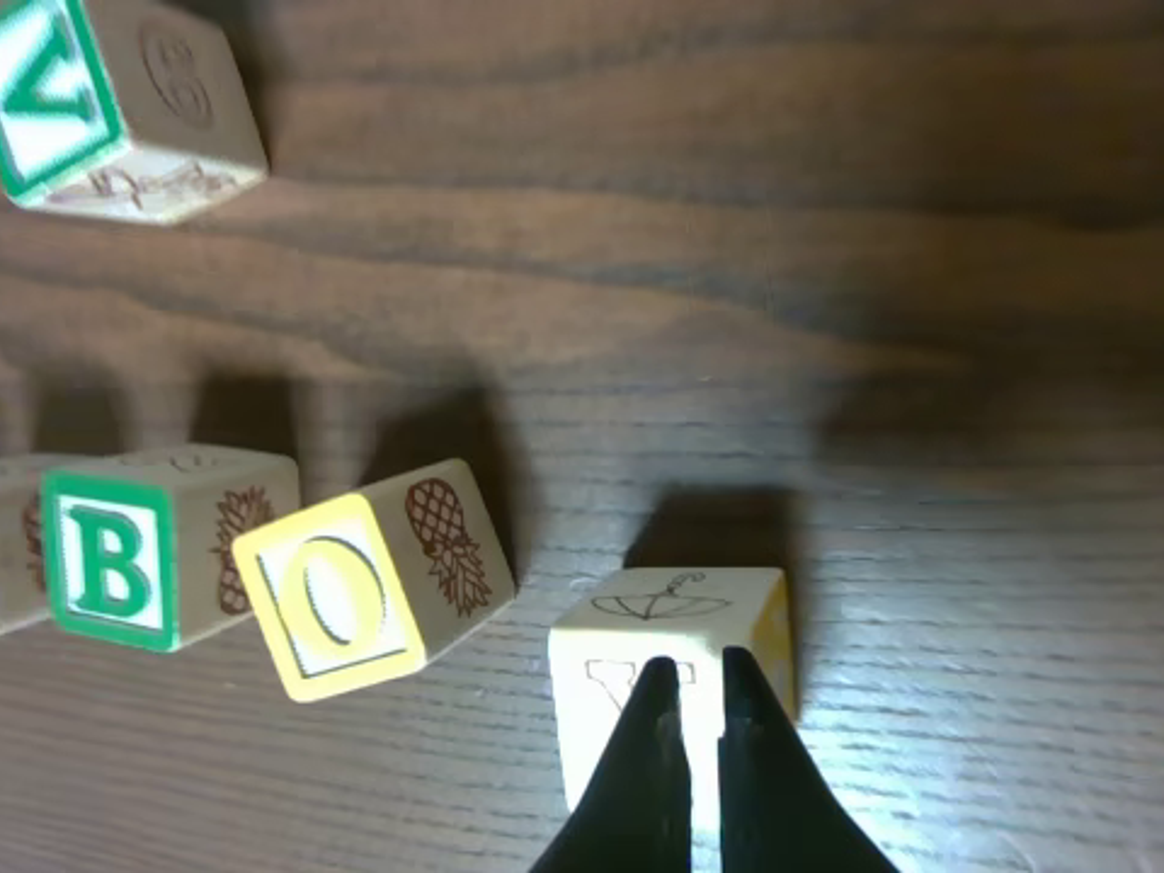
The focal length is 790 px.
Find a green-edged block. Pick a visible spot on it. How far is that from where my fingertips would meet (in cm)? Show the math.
Where the fingertips would meet: pixel (676, 721), depth ≈ 9.5 cm
Green-edged block: pixel (107, 517), depth ≈ 13.6 cm
Ahead = object depth - fingertip depth = 13.6 - 9.5 = 4.1 cm
Right of the fingertips ≈ -9.9 cm
Down from the fingertips ≈ -2.0 cm
Distance = √(ahead² + right² + down²) = √(4.1² + (-9.9)² + (-2.0)²) = 10.9 cm
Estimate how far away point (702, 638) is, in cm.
10.5
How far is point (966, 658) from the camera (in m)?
0.127
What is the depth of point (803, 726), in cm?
13.7
